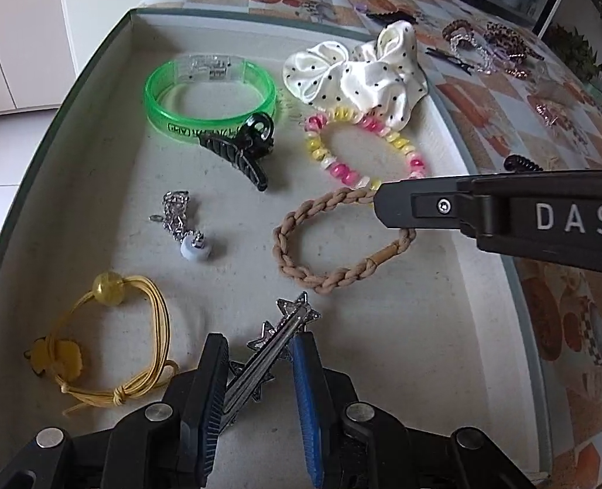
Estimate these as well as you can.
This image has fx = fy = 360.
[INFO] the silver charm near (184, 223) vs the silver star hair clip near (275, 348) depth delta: 24 mm
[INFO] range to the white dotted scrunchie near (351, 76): 200 mm
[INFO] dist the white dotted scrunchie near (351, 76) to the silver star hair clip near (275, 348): 162 mm
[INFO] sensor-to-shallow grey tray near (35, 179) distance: 115 mm
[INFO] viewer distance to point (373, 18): 348 mm
